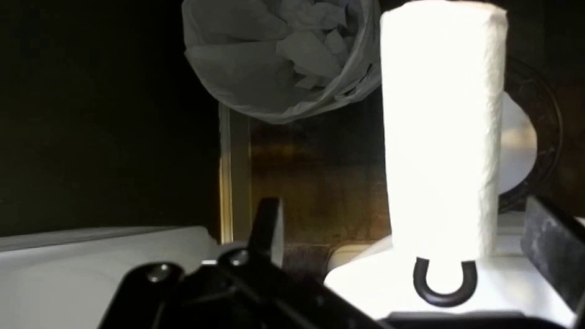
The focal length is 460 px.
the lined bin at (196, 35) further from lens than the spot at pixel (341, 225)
No.
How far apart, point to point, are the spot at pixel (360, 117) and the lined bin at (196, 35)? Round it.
About 34 cm, straight-line.
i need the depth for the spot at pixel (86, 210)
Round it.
Approximately 61 cm.
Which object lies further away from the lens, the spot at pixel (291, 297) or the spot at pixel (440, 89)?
Probably the spot at pixel (440, 89).
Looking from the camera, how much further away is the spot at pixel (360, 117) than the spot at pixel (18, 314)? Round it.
It's 55 cm farther away.
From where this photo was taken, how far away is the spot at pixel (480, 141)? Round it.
21 cm from the camera.
